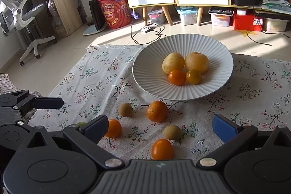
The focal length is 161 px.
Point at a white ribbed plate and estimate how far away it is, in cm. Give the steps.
Position in the image: (144, 70)
Edge pixels: (133, 77), (232, 57)
Size in pixels = √((232 − 133)² + (77 − 57)²) = 101 px
Real size ≈ 20.5 cm
Distance = focal length × real size ÷ size in pixels = 161 × 20.5 ÷ 101 = 32.7 cm
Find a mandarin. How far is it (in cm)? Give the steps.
Position in the image: (157, 110)
Edge pixels: (153, 122), (161, 100)
Size in pixels = √((161 − 153)² + (122 − 100)²) = 23 px
Real size ≈ 3.8 cm
Distance = focal length × real size ÷ size in pixels = 161 × 3.8 ÷ 23 = 26.6 cm
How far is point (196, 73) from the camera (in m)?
0.294
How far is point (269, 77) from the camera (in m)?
0.299
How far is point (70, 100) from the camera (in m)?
0.342
